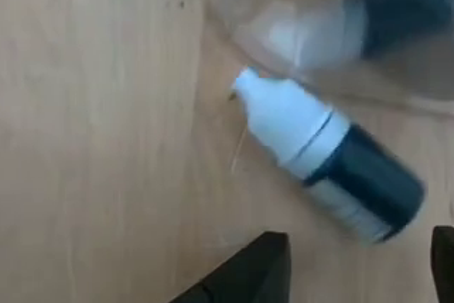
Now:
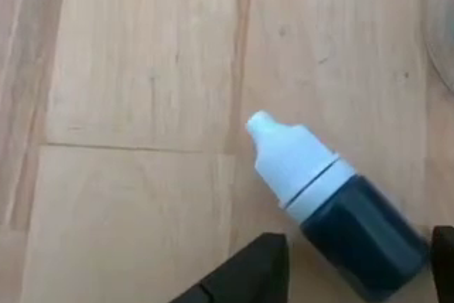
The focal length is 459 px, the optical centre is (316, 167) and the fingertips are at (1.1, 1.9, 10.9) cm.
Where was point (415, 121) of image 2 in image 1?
[187, 56]
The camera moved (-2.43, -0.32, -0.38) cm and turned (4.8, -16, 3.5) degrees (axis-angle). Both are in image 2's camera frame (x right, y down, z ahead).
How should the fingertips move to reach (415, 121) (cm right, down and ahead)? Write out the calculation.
In image 1: (187, 56)
Lens distortion: small
With the camera's turn undone = (187, 56) rotated by (-4.8, 16, -3.5) degrees = (314, 103)
Shift in x = 314 − 415 = -101 px
Pixels from centre = 314 − 316 = -2 px
Depth = (focal length × move right − pixels from centre × move ahead) / shift = (459 × (-2.43) − (-2) × (-0.38)) / (-101) = (-1115.37 − 0.76) / (-101) = -1116.13 / (-101) = 11.1 cm
Right of the camera = (x − centre x) × depth / focal length = (415 − 316) × 11.1 / 459 = 2.4 cm
Down from the camera = (y − centre y) × depth / focal length = (121 − 167) × 11.1 / 459 = -1.1 cm
From the fingertips = (right, down, depth) − fingertips = (2.4, -1.1, 11.1) − (1.1, 1.9, 10.9) = (1.3, -3.0, 0.2) cm
Would closing now pinch that exact spot? no
